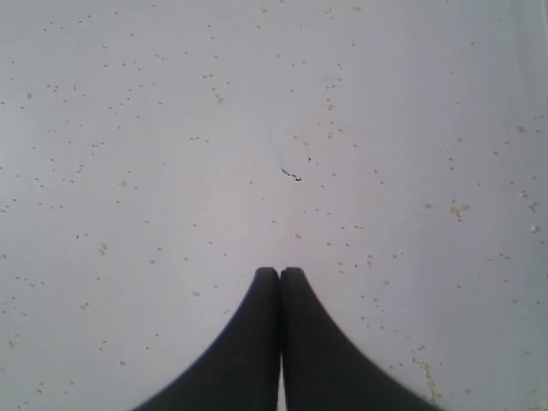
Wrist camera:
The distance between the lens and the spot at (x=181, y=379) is 6.7 centimetres.
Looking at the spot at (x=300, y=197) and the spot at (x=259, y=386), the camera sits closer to the spot at (x=259, y=386).
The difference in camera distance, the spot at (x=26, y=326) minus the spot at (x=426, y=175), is 5.5 centimetres.
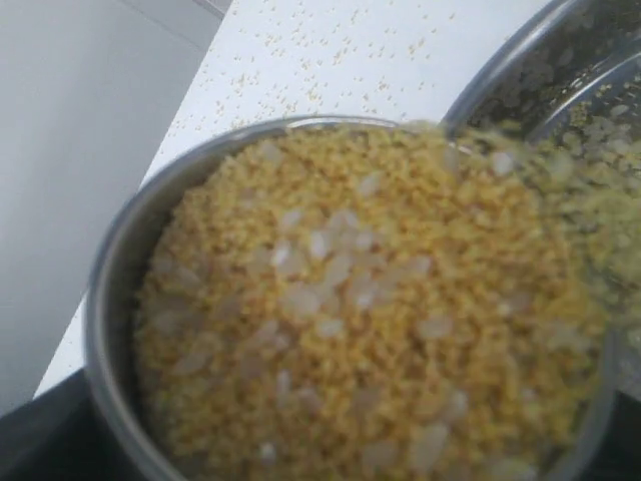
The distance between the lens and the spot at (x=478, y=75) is 14.9 centimetres.
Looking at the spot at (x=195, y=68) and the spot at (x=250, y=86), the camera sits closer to the spot at (x=250, y=86).
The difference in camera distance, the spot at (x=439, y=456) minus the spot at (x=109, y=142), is -73.8 centimetres.
